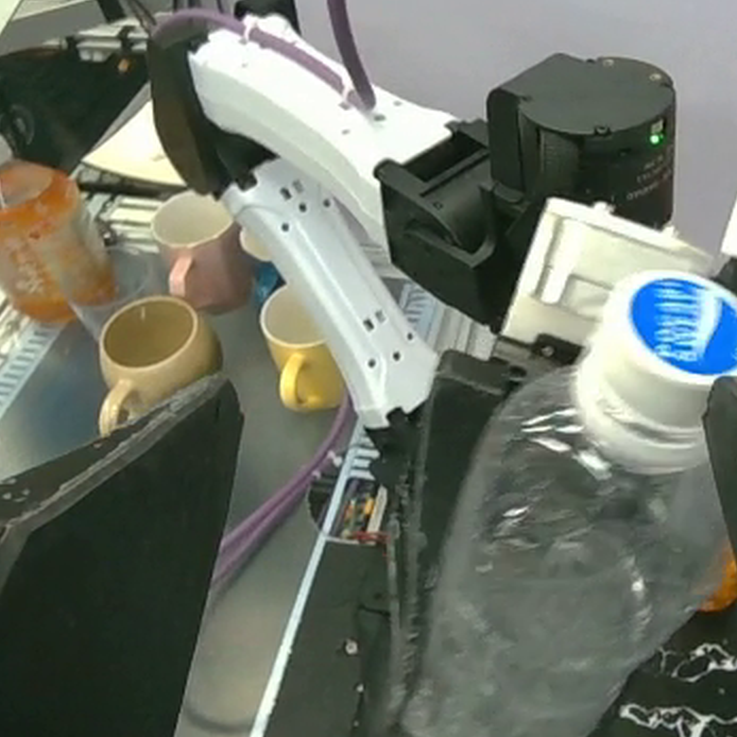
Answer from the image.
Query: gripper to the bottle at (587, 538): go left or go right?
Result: Right.
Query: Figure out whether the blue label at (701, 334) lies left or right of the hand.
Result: Right.
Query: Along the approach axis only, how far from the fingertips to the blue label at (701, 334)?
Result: Approx. 11 mm.
